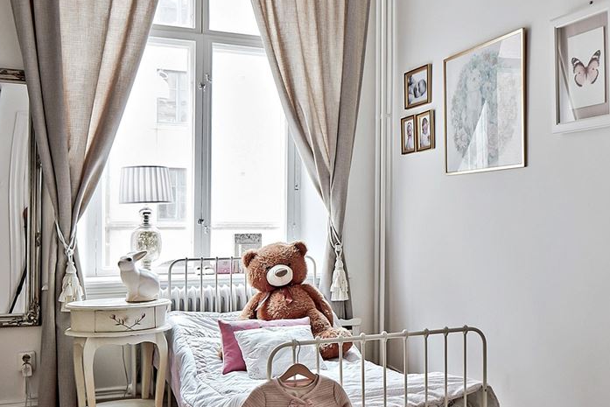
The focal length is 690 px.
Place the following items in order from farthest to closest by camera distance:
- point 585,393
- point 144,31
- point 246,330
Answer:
1. point 144,31
2. point 246,330
3. point 585,393

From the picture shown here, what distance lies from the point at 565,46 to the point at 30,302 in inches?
120

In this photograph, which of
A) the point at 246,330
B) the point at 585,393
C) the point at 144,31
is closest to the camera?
the point at 585,393

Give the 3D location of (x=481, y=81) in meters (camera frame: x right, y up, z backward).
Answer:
(0.92, 0.63, -3.54)

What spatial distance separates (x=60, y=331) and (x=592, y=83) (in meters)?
2.99

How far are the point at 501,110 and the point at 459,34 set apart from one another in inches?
25.5

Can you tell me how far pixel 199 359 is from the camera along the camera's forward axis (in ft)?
11.2

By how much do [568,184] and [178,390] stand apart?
207cm

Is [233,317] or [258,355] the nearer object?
[258,355]

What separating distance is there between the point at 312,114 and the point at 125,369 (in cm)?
190

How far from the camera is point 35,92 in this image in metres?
3.87

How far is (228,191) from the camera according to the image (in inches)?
178

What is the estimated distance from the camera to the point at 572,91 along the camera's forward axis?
2.85m

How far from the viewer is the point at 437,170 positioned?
3993 mm

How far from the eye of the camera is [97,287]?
4076mm

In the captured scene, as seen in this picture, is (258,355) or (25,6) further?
(25,6)

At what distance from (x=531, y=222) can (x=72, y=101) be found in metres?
2.55

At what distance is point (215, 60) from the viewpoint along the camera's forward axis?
14.9ft

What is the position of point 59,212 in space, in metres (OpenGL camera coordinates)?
(-1.32, -0.05, -3.90)

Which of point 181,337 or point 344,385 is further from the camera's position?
point 181,337

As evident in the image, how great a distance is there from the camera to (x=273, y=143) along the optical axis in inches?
183

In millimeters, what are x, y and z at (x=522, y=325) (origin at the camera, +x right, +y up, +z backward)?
(1028, -577, -3178)

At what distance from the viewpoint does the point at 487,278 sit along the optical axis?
349cm
